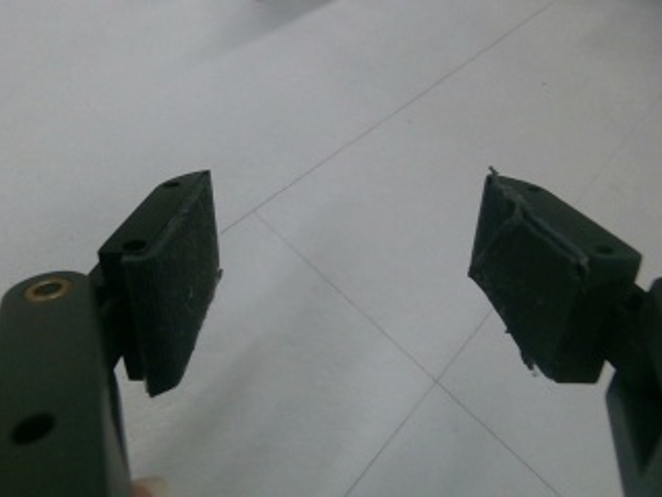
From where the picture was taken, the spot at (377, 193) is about 0.192 m away.
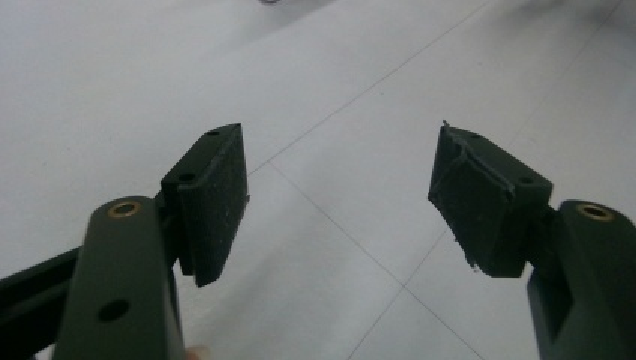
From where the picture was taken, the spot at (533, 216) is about 0.077 m away.
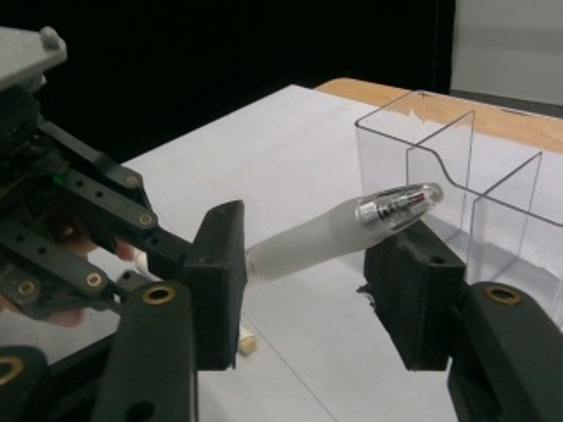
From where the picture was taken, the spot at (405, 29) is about 1.268 m away.
